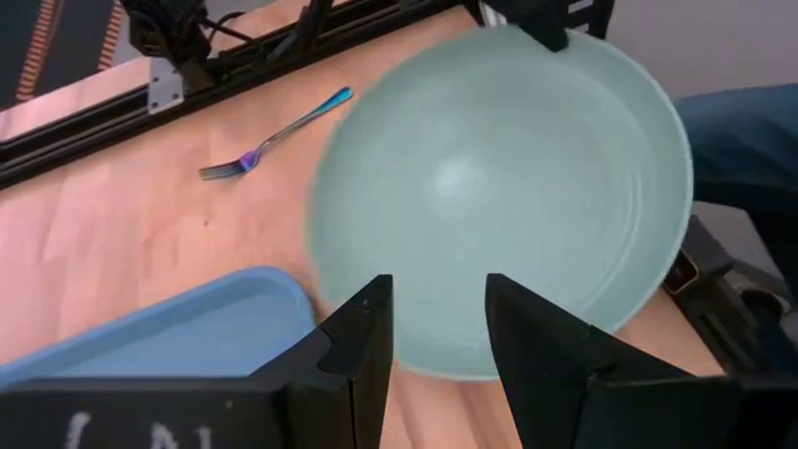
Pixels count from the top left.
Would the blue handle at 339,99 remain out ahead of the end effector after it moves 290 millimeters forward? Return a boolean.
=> True
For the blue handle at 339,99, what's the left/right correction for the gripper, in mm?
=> 88 millimeters left.
